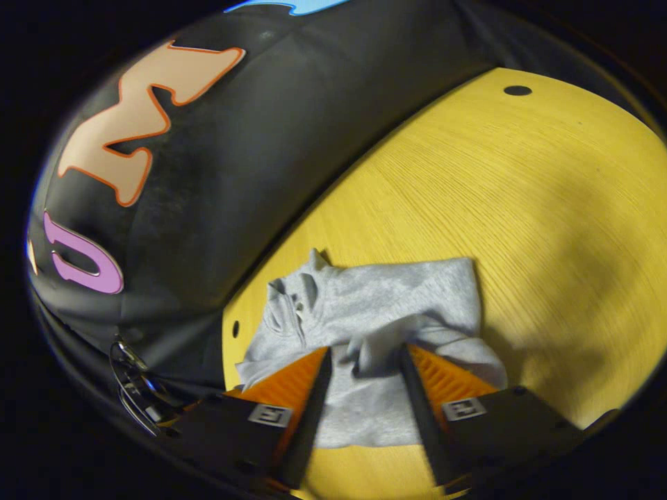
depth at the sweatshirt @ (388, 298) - 0.223 m
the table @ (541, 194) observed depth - 0.150 m
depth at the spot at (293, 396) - 0.076 m
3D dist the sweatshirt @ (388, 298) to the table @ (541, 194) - 0.215 m
